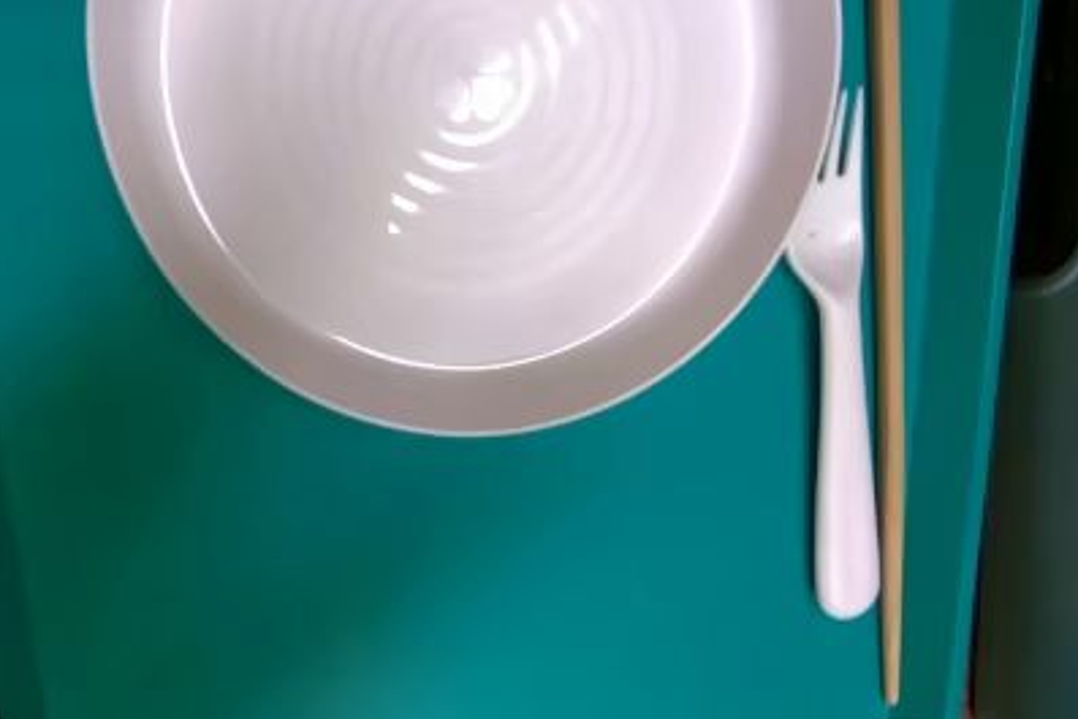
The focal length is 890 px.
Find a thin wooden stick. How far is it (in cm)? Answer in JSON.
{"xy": [897, 402], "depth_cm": 26.7}
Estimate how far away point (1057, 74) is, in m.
0.237
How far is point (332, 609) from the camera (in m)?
0.268
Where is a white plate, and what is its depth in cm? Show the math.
Location: (468, 150)
Edge pixels: (120, 192), (805, 192)
Apparent span = 805 - 120 = 685 px
Real span ≈ 17.6 cm
Depth = focal length * real span / apparent span = 890 * 17.6 / 685 = 22.9 cm
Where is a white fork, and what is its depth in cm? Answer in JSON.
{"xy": [824, 245], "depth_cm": 25.1}
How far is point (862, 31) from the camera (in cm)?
24.4
